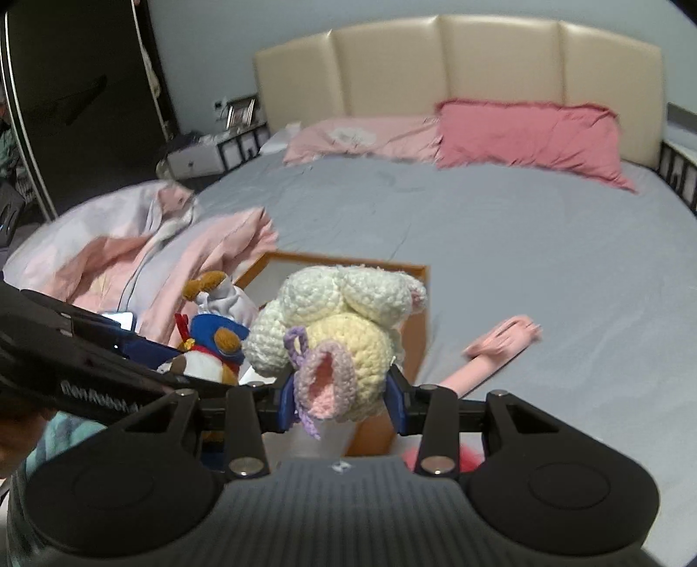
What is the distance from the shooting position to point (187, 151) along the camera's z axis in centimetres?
141.1

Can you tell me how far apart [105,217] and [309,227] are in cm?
43.0

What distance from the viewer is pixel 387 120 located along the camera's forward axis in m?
1.151

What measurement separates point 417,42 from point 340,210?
852 mm

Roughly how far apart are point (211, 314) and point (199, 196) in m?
1.083

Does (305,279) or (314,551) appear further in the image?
(305,279)

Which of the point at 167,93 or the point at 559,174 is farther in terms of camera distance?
the point at 167,93

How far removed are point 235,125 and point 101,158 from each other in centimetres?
80.9

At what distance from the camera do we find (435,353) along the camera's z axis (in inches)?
15.23

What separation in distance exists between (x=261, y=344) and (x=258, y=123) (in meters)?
1.687

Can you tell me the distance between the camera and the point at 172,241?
1.481ft

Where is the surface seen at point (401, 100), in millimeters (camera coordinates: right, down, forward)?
(234, -781, 1155)

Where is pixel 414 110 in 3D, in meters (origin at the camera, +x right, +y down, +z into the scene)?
(0.286, -0.738, 1.157)

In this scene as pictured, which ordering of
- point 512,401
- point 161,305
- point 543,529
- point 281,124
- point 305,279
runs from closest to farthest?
point 543,529, point 512,401, point 305,279, point 161,305, point 281,124

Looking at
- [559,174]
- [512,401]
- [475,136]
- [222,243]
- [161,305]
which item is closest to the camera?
[512,401]

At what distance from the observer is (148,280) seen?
0.385m

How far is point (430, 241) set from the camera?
1.933 feet

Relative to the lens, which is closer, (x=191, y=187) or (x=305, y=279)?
(x=305, y=279)

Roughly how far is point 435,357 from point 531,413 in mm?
318

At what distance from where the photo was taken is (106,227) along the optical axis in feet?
1.309

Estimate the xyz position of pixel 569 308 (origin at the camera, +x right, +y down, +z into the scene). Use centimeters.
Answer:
(32.9, 2.2, 39.4)

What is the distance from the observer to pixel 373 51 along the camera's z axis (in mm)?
1059

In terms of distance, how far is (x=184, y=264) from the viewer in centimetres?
40.0
